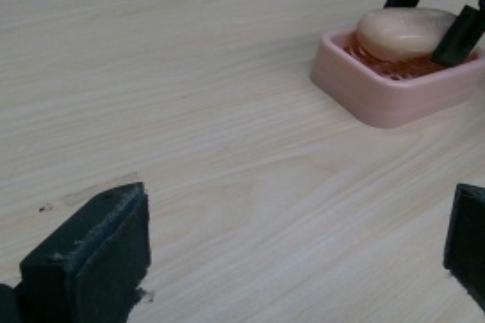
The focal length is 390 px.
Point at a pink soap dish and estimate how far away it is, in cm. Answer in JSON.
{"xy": [387, 99], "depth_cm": 25.6}
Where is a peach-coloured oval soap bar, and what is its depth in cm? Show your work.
Location: (398, 33)
Edge pixels: (357, 33), (443, 33)
Span in pixels = 443 - 357 = 86 px
True span ≈ 6.0 cm
Distance from the camera = focal length × true span / span in pixels = 390 × 6.0 / 86 = 27.2 cm
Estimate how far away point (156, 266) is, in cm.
17.6
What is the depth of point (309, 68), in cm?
32.0
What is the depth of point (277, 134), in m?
0.253
